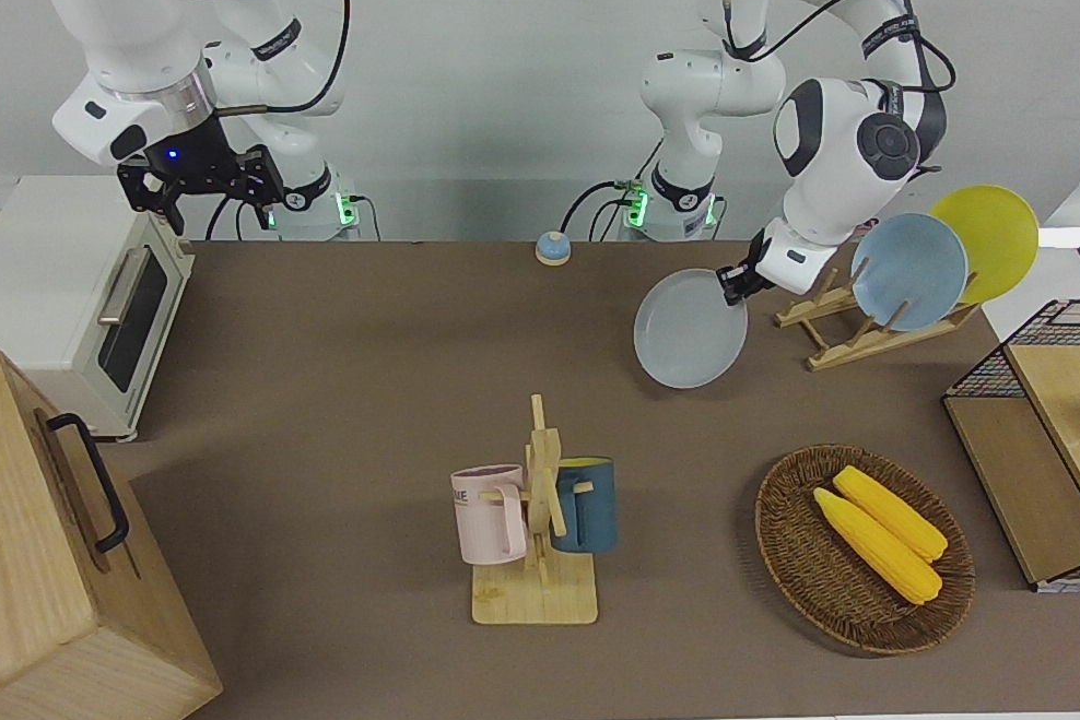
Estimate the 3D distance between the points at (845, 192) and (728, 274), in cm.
22.1
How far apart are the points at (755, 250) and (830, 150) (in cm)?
17.8
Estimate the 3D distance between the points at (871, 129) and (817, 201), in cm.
8.7
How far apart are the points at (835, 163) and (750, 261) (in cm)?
19.7
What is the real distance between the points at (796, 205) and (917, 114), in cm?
15.6
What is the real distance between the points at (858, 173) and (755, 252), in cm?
19.6
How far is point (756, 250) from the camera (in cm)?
86.2
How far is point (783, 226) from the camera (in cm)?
79.2
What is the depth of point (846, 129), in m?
0.69
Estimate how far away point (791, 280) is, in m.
0.79
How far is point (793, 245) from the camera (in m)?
0.79
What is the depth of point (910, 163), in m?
0.68
